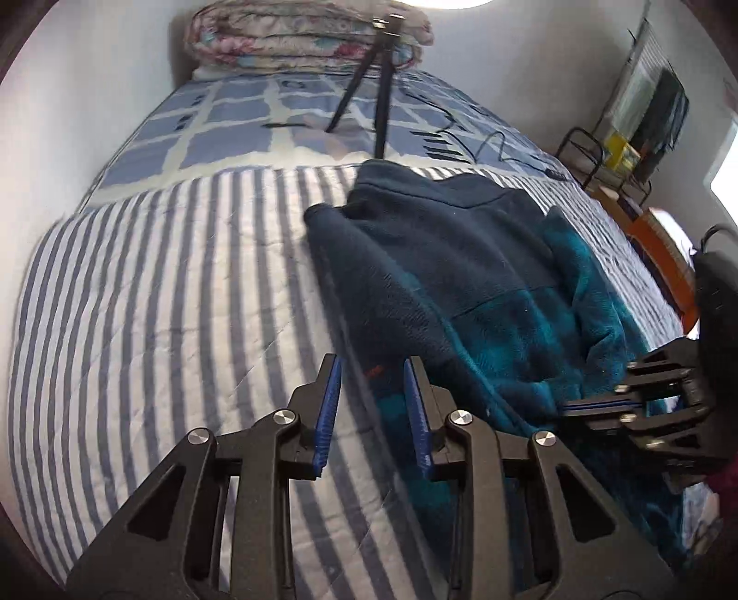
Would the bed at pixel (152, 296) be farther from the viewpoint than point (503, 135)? no
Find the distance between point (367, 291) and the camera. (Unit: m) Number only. 0.160
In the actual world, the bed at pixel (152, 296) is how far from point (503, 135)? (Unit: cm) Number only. 79.0
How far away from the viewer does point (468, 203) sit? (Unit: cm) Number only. 27.6
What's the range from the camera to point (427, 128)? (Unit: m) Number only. 0.483
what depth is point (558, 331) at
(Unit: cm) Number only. 20.6
